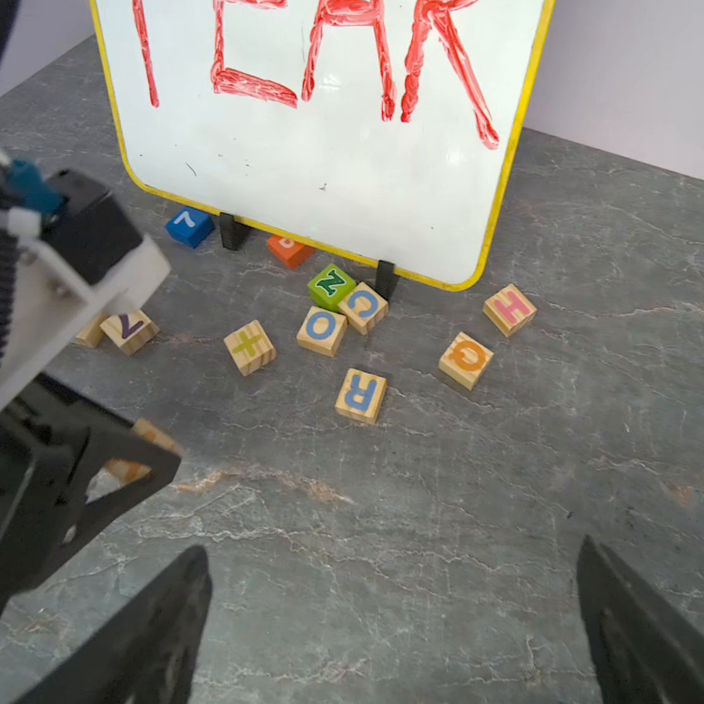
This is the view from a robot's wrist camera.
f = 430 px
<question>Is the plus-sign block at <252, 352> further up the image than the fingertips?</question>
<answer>Yes.</answer>
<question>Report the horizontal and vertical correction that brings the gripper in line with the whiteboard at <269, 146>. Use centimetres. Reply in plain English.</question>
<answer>Slide 10.0 centimeters to the left and 6.0 centimeters up.</answer>
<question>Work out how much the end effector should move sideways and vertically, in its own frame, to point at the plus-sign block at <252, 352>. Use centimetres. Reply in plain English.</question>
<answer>The sideways and vertical offset from the gripper's axis to the plus-sign block at <252, 352> is 10.9 centimeters to the left and 7.1 centimeters down.</answer>
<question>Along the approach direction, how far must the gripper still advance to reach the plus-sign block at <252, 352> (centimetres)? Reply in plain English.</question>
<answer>22.2 centimeters forward.</answer>
